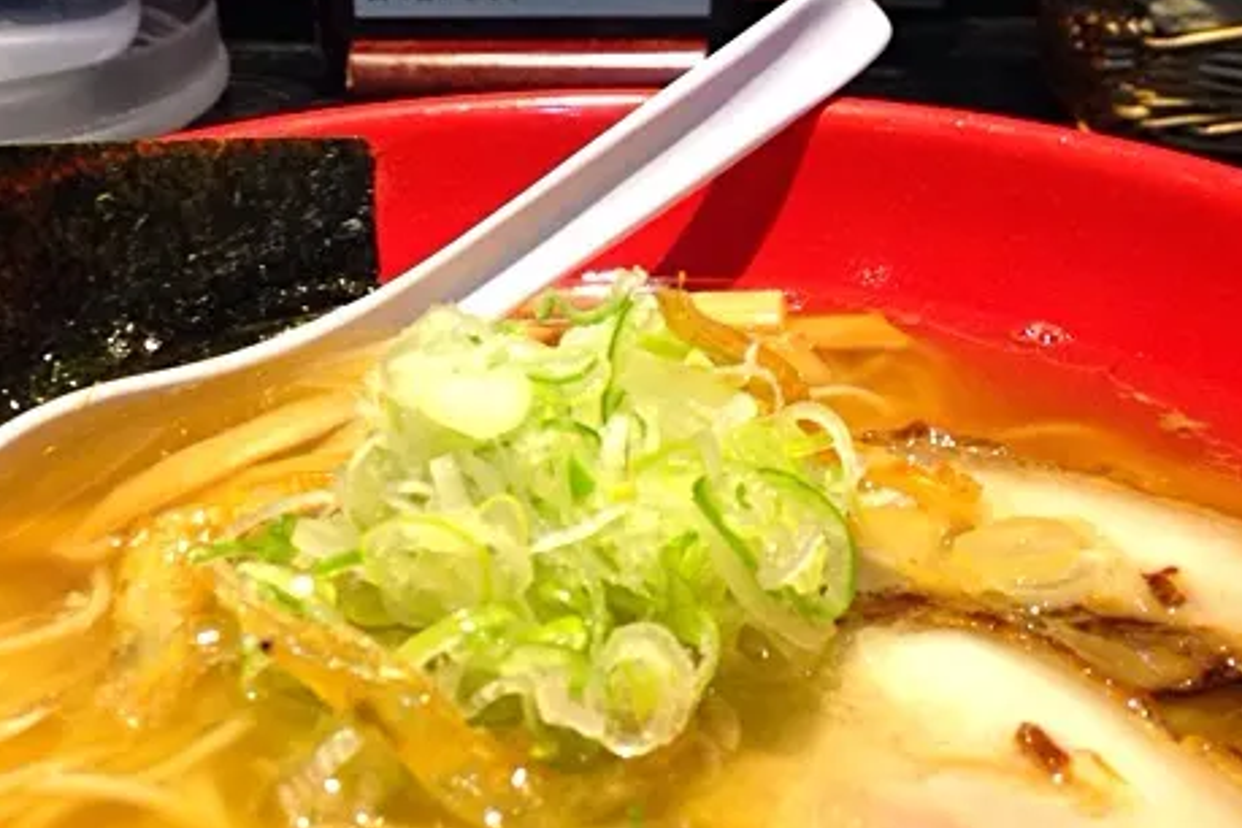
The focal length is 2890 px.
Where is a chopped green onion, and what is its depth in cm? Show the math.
Pixel: (572, 520)
Endpoints: (225, 547), (848, 504)
Size in pixels = √((848 - 225)² + (547 - 504)²) = 624 px
True size ≈ 7.7 cm
Depth = focal length · true size / size in pixels = 2890 · 7.7 / 624 = 35.7 cm
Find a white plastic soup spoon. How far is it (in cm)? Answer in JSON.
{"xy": [453, 274], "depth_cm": 43.6}
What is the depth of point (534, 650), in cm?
34.0
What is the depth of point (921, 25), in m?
0.640
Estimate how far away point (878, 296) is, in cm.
45.7
